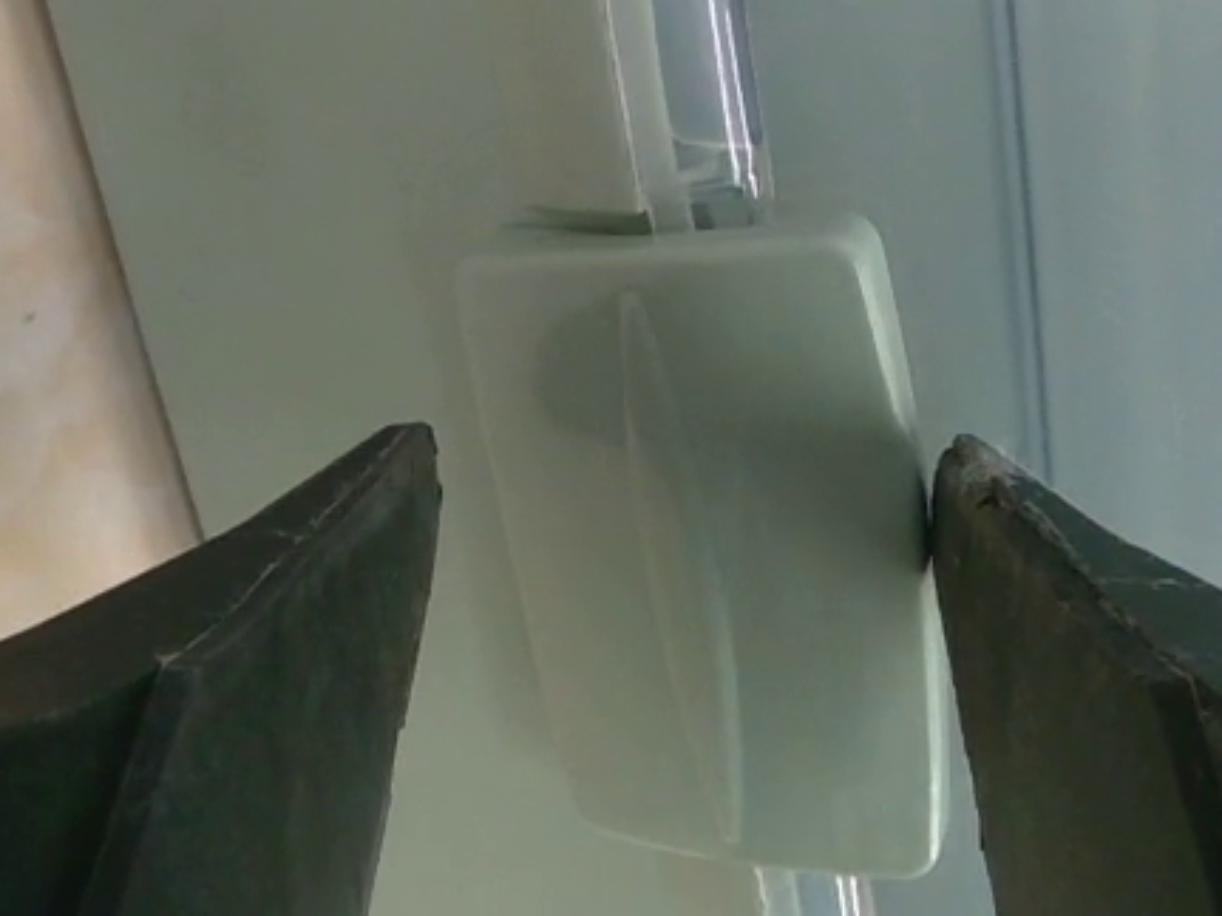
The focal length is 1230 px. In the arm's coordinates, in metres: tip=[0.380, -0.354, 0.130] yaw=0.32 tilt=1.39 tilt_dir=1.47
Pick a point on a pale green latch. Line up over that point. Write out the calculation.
Pale green latch: at (701, 534)
Going straight down, the gripper lands at: (675, 465)
Error right in the picture ≈ 0.009 m
Error up in the picture ≈ -0.008 m
Picture right, in the arm's axes = (cos(yaw), sin(yaw)) = (cos(0.32), sin(0.32)) = (0.949, 0.315)
Picture up, in the arm's axes = (-sin(yaw), cos(yaw)) = (-0.315, 0.949)
Move = error right · picture right + error up · picture up = 0.009 · (0.949, 0.315) + (-0.008) · (-0.315, 0.949) = (0.011, -0.005) m
Target = tip + move = (0.380, -0.354) + (0.011, -0.005) = (0.391, -0.359) m
Length of the move = √(0.011² + (-0.005)²) = 0.012 m
Lined up to begin with (within 0.02 m)? 0.012 < 0.02, so yes
